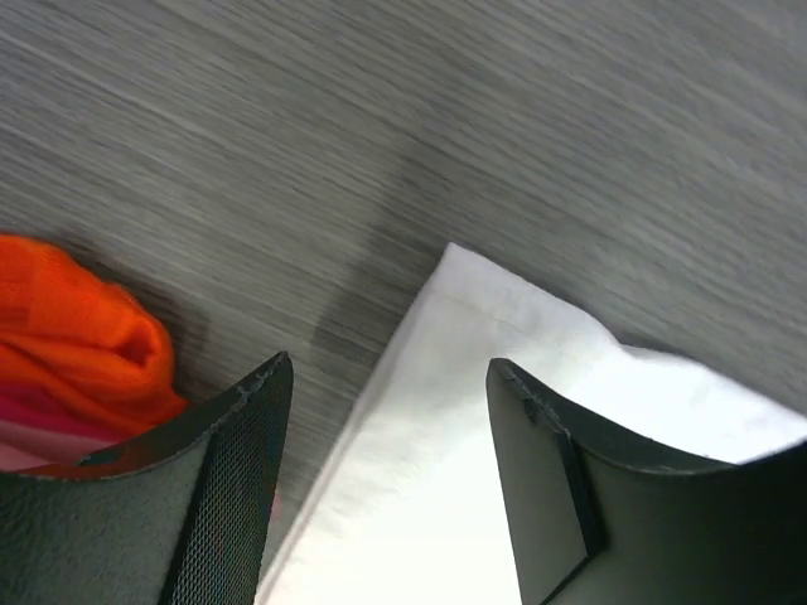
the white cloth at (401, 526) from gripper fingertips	7.2 cm
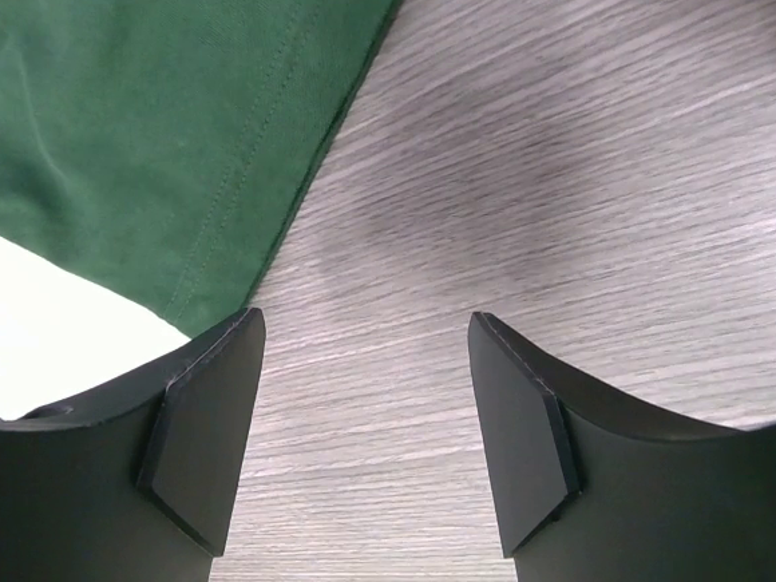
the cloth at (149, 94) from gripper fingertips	12.3 cm
